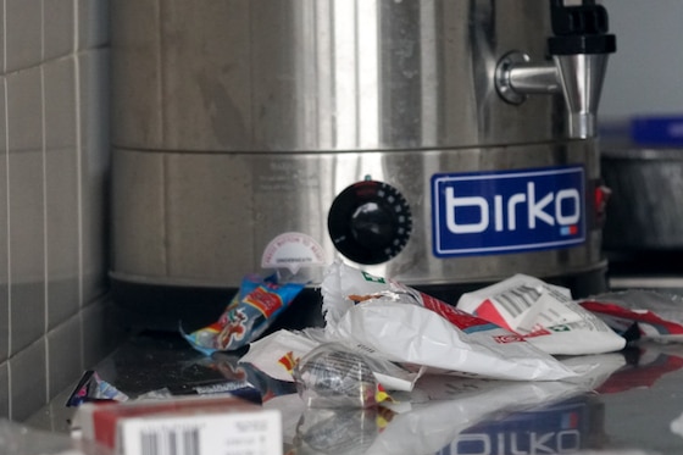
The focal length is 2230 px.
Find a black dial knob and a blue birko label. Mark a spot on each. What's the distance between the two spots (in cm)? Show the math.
Black dial knob: at (370, 222), depth ~ 127.6 cm
Blue birko label: at (507, 211), depth ~ 130.9 cm
Gap across the image ~ 7.9 cm
Depth gap = 130.9 - 127.6 = 3.3 cm
Distance = sqrt(gap across the image**2 + depth gap**2) = sqrt(7.9**2 + 3.3**2) = 8.6 cm
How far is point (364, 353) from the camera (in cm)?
114.4
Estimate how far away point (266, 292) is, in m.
1.253
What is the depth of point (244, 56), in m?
1.274
